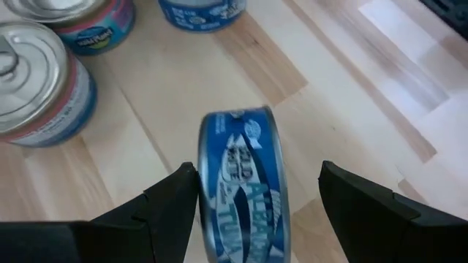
Which way should I slide the picture under the crop box to centre the lid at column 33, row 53, right or left?
right
Relative to the lid, does the gripper go away from or toward it when sliding slightly right in the camera's view?
away from
